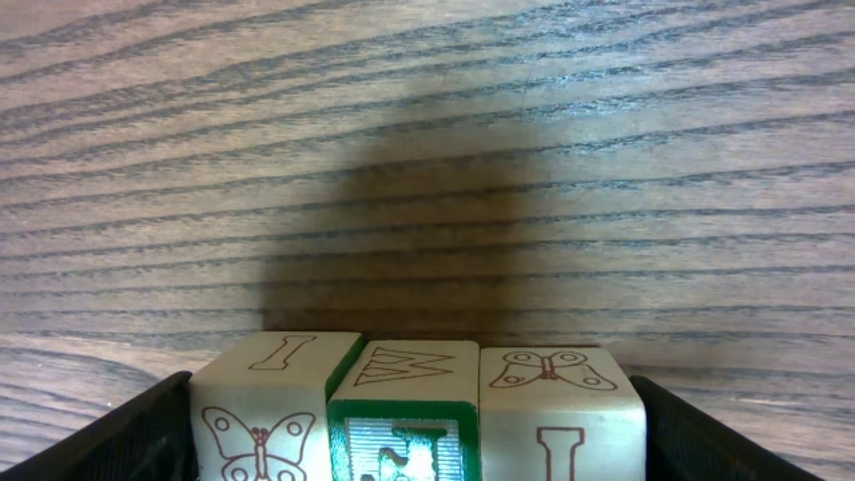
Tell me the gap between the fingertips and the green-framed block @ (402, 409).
21 mm
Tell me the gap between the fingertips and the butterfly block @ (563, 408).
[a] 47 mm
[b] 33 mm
b
